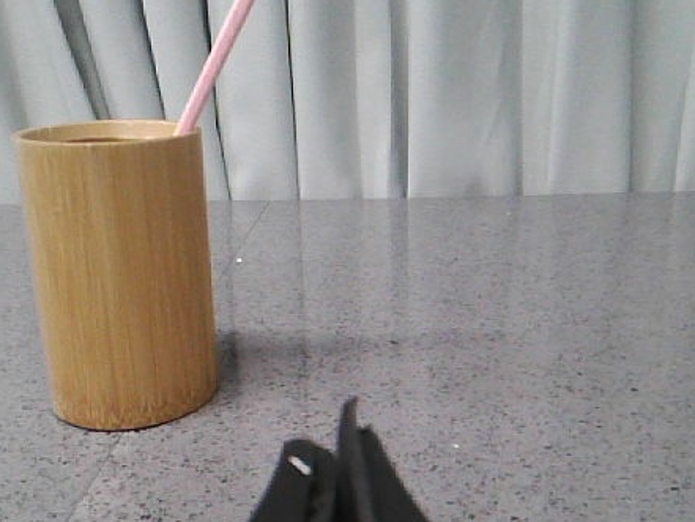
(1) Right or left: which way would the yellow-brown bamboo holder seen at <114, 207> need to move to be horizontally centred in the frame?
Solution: Right.
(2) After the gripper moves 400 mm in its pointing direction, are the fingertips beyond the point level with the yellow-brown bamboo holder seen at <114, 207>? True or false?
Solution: True.
